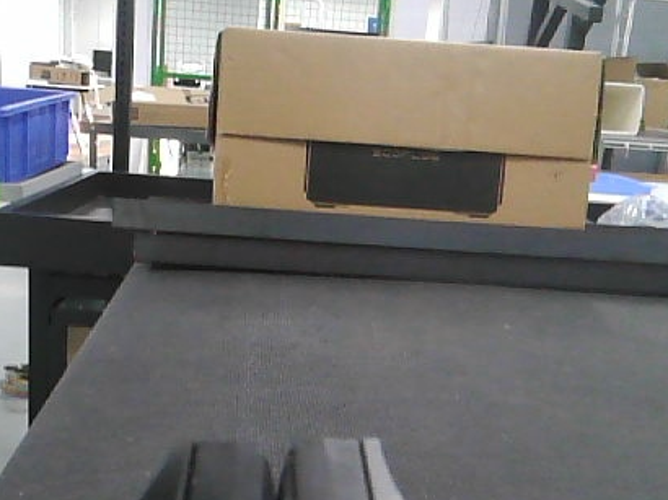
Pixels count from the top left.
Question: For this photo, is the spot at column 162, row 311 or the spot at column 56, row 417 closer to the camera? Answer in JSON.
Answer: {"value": "spot at column 56, row 417"}

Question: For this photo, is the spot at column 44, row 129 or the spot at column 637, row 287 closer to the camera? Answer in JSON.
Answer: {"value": "spot at column 637, row 287"}

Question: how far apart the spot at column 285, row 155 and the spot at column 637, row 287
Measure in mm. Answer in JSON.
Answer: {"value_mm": 469}

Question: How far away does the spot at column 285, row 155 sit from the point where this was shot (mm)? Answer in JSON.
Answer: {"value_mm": 997}

